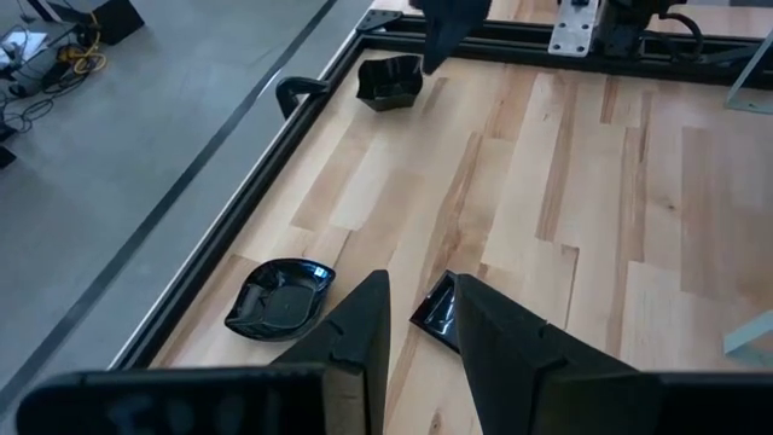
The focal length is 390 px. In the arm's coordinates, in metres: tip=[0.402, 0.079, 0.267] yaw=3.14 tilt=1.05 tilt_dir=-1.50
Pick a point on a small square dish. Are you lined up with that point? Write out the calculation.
Small square dish: pixel (434, 315)
Where the gripper would land if it went straight down: below the picture
Gap right in the picture ≈ 0.002 m
Gap up in the picture ≈ 0.107 m
Picture right, in the arm's axes = (cos(yaw), sin(yaw)) = (cos(3.14), sin(3.14)) = (-1.000, 0.002)
Picture up, in the arm's axes = (-sin(yaw), cos(yaw)) = (-0.002, -1.000)
Move = gap right * picture right + gap up * picture up = 0.002 * (-1.000, 0.002) + 0.107 * (-0.002, -1.000) = (-0.002, -0.107) m
New position = tip + move = (0.402, 0.079) + (-0.002, -0.107) = (0.400, -0.028) m
Distance to move = sqrt((-0.002)^2 + (-0.107)^2) = 0.107 m
Lined up (within 0.02 m)? 0.107 >= 0.02, so no
